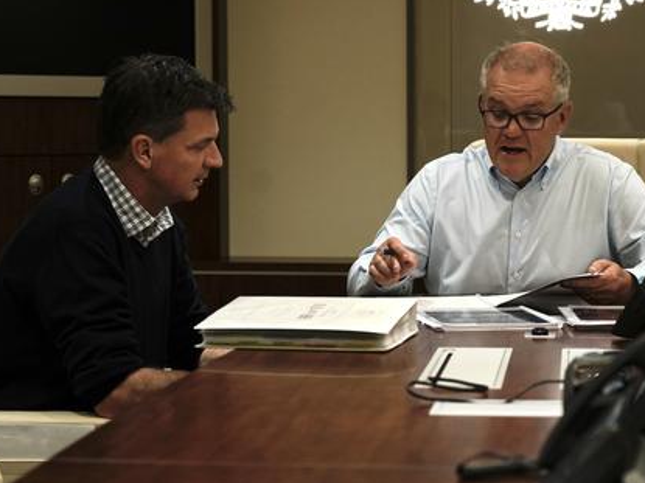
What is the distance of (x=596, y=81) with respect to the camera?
17.5 feet

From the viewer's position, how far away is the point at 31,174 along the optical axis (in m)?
4.76

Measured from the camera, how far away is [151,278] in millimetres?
2719

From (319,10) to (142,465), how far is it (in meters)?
4.18

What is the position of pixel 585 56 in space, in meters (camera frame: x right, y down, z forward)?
(1.00, -0.70, 5.33)

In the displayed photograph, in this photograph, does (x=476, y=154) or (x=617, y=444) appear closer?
(x=617, y=444)

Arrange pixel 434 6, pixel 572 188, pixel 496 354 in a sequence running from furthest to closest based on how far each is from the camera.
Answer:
pixel 434 6, pixel 572 188, pixel 496 354

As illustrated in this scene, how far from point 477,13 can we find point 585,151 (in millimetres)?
1944

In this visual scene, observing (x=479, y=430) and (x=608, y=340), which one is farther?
(x=608, y=340)

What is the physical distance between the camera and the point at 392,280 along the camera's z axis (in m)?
2.97

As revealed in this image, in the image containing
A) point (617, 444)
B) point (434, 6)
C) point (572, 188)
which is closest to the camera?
point (617, 444)

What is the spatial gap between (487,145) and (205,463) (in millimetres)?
2102

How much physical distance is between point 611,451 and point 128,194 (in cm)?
153

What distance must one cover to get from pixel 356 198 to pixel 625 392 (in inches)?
169

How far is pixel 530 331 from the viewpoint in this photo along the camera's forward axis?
2.56m

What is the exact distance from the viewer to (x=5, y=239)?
187 inches

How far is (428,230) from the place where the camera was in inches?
140

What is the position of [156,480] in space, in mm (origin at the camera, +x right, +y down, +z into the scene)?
(-175, 252, 1492)

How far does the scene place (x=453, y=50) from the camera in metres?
5.42

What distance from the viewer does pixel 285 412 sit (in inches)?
73.4

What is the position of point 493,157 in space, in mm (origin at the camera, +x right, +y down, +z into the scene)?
(423, -208, 3479)

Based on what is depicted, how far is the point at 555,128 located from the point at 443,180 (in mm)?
317

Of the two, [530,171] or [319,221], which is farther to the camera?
[319,221]
